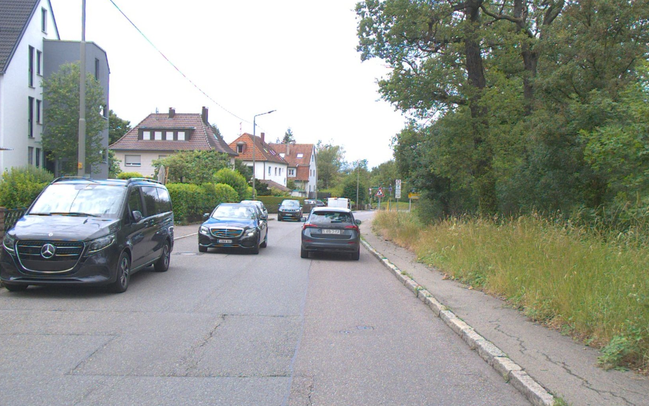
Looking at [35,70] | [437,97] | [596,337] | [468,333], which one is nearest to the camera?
[596,337]

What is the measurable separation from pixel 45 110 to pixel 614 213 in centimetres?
3297

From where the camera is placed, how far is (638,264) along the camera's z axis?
23.2ft

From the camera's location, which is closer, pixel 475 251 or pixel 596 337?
pixel 596 337

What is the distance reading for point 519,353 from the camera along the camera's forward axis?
21.3 ft

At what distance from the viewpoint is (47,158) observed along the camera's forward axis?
37527 mm

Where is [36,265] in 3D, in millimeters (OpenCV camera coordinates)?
(-4454, 926, 9992)

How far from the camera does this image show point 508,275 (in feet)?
35.2

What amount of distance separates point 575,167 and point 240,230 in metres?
10.1

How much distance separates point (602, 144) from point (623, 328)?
27.8ft

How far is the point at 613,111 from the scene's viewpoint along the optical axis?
54.7 ft

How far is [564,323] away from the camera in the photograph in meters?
8.22

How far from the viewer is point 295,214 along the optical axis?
49.8 meters

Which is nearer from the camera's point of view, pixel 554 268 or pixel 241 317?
pixel 554 268

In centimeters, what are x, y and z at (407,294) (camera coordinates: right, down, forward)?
(152, 159, 1169)

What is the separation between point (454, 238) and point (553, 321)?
6.38 m

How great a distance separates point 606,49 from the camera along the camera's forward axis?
58.3ft

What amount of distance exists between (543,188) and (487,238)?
23.1ft

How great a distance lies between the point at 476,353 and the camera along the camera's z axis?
7.00 meters

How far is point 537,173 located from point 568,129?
4.54 meters

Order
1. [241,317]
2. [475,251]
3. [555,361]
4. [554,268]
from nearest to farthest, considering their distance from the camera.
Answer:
[555,361] → [554,268] → [241,317] → [475,251]

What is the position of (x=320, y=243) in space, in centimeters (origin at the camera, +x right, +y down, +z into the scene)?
(-11, 104, 1743)

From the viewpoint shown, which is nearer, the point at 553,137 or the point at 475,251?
the point at 475,251
